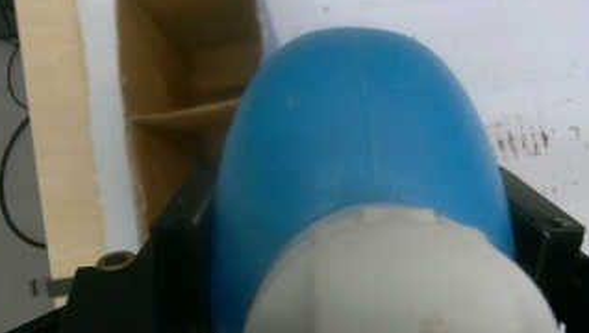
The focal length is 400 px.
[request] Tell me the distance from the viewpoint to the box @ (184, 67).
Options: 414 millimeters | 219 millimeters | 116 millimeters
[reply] 414 millimeters
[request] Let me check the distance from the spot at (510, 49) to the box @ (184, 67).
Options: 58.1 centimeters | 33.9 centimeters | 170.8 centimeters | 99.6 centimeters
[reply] 33.9 centimeters
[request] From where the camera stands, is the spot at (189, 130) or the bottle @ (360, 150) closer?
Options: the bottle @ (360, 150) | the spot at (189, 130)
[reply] the bottle @ (360, 150)
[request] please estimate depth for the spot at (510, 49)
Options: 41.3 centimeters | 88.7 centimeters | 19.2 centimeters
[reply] 41.3 centimeters
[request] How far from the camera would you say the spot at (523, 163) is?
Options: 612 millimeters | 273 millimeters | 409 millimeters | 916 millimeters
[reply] 409 millimeters
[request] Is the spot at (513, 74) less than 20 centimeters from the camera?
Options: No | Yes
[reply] No
